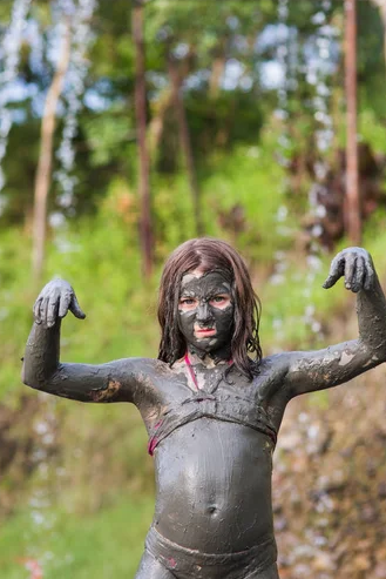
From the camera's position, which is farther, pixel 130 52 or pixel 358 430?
pixel 130 52

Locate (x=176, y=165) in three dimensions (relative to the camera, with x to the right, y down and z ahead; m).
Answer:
(-0.23, -1.78, 13.54)

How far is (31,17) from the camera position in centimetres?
1290

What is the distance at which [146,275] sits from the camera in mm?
9392

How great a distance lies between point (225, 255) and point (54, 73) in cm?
1151

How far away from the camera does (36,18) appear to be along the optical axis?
1291cm

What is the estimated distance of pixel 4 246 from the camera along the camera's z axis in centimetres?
1240

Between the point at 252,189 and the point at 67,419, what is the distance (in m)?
4.76

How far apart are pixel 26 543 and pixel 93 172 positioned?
7805 millimetres

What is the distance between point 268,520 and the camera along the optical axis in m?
2.43

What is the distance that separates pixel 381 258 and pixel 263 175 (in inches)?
176

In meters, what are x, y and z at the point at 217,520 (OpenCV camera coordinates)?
(0.06, 0.57, 2.35)

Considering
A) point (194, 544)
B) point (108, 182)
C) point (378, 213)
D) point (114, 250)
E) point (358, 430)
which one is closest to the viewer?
point (194, 544)

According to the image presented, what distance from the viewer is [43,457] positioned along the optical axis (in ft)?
26.2

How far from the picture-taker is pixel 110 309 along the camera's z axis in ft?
32.2

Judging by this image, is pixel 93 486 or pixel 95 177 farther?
pixel 95 177

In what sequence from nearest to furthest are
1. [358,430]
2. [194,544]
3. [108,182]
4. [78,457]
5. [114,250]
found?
1. [194,544]
2. [358,430]
3. [78,457]
4. [114,250]
5. [108,182]

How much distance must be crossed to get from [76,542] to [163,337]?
4.47 meters

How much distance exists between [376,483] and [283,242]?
4.90 meters

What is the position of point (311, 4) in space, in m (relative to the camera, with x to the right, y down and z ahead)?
(1.59, -3.82, 12.67)

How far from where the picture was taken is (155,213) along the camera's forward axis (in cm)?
1196

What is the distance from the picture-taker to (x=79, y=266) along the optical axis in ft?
36.7

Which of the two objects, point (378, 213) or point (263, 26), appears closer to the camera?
point (378, 213)
